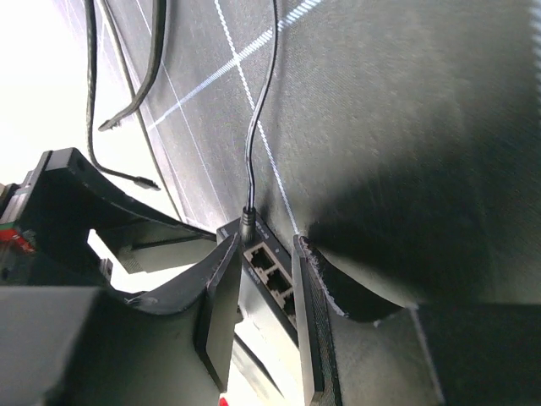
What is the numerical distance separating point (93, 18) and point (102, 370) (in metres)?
0.287

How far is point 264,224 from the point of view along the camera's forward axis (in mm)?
181

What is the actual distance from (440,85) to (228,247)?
8.5 cm

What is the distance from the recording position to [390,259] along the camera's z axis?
10.6 centimetres

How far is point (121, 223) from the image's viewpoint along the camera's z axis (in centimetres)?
20.0

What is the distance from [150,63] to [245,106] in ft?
0.342

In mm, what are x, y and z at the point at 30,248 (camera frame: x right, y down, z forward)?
(-107, 20, 145)

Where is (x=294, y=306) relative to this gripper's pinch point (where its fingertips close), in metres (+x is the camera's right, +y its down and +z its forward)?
(0.013, 0.029, -0.001)

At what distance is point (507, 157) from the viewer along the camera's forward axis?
0.063 metres

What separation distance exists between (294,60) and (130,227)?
149 mm

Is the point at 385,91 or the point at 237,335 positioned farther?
the point at 237,335

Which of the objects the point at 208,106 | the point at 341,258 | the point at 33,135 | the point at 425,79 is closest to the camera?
the point at 425,79

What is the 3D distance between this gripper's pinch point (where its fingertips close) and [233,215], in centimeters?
8.3

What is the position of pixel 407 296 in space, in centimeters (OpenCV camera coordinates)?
(4.4, 3.1, 10.7)

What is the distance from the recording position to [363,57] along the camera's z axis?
0.082 m

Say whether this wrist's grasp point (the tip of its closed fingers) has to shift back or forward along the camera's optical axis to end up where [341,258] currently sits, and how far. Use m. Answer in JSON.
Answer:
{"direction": "back", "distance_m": 0.018}

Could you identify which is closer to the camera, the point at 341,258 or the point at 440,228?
the point at 440,228

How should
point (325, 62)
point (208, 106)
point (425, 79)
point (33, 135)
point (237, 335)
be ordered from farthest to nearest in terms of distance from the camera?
1. point (33, 135)
2. point (237, 335)
3. point (208, 106)
4. point (325, 62)
5. point (425, 79)

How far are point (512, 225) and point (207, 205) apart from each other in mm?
237

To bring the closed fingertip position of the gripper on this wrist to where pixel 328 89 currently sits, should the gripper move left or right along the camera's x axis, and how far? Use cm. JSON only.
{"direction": "right", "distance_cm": 2.0}

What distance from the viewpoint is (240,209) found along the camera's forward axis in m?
0.211

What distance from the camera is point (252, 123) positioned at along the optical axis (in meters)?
0.139

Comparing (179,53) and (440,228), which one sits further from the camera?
(179,53)

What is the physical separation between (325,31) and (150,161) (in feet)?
1.224

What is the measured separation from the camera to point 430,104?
0.072 metres

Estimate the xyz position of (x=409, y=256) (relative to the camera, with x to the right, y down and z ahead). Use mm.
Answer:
(41, 16, 98)

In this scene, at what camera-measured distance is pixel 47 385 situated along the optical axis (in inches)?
1.13
